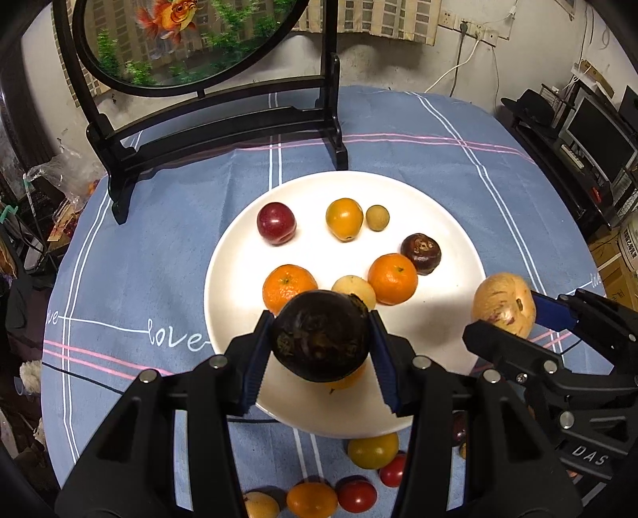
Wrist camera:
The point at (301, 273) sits 19.1 centimetres from the camera.
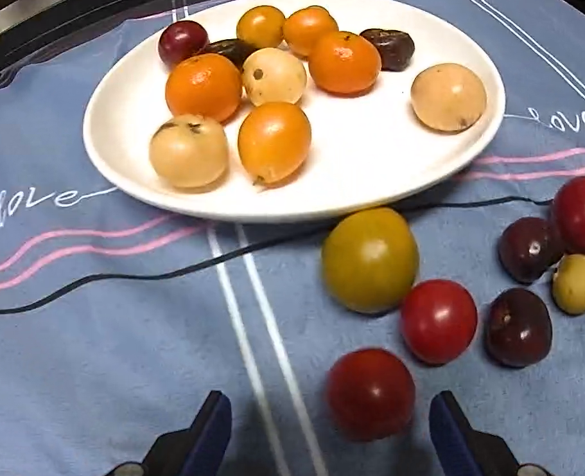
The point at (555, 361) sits 13.7 centimetres from the camera.
